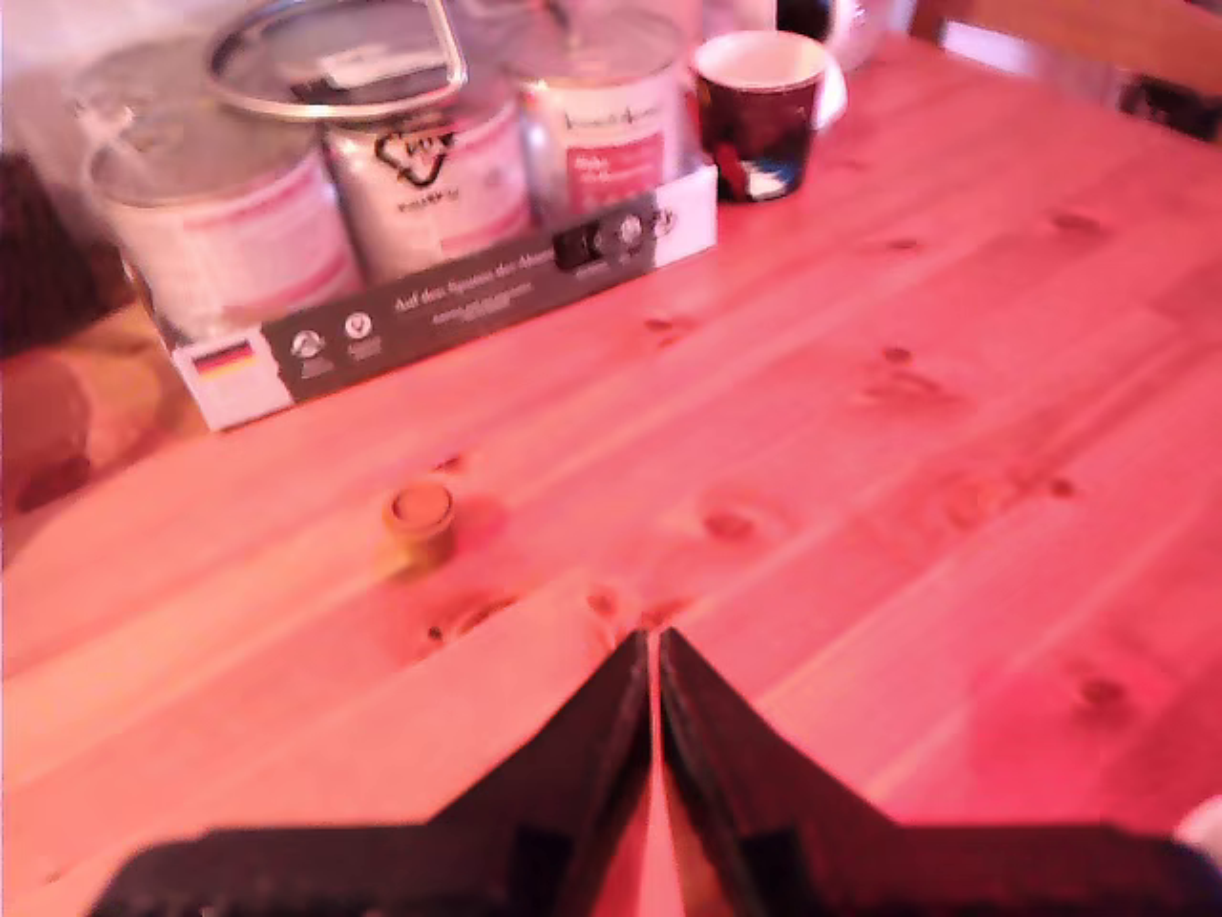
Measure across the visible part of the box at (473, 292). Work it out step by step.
Physical size ≈ 30.4 cm
Endpoints: (178, 372), (714, 228)
Size in pixels = √((714 − 178)² + (372 − 228)²) = 555 px
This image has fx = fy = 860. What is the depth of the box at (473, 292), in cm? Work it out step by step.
Depth = focal length × physical size ÷ size in pixels = 860 × 30.4 ÷ 555 = 47.1 cm
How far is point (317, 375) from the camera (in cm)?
44.3
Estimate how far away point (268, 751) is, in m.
0.316
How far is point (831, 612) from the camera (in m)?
0.347
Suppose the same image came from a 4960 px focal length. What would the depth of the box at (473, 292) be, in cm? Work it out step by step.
Depth = focal length × physical size ÷ size in pixels = 4960 × 30.4 ÷ 555 = 271.7 cm
